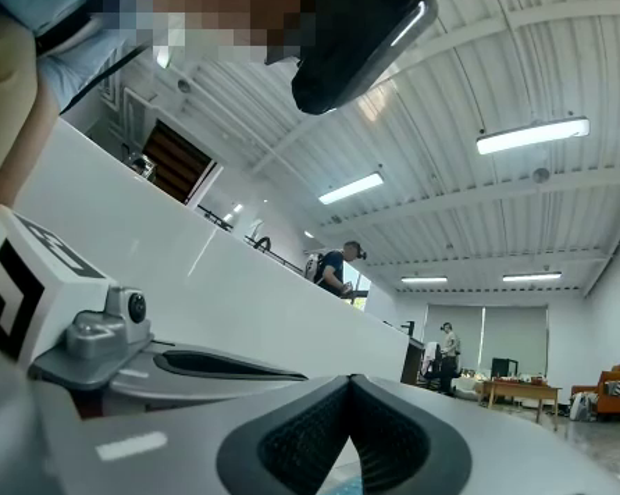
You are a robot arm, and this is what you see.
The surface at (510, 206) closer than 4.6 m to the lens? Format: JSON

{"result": true}

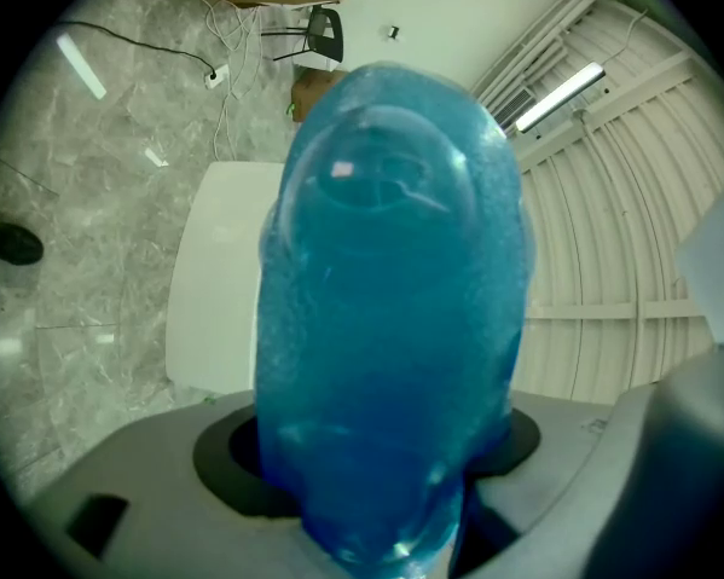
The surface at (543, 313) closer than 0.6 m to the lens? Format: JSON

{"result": false}

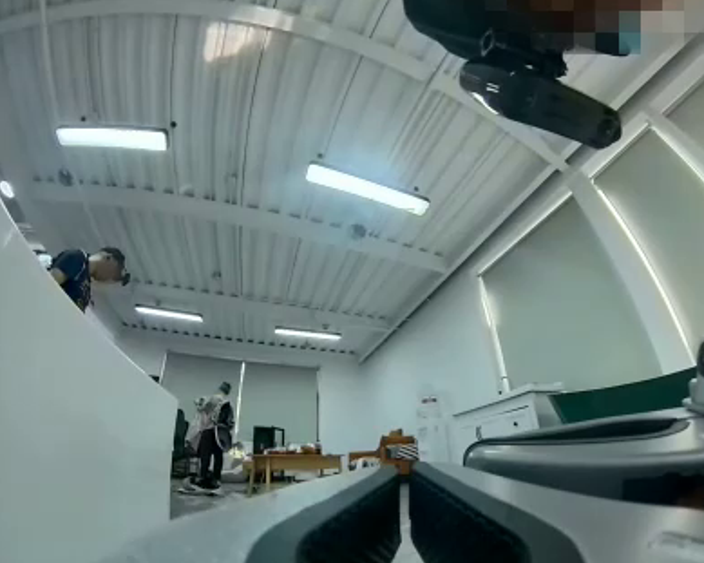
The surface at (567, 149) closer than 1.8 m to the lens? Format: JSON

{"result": false}

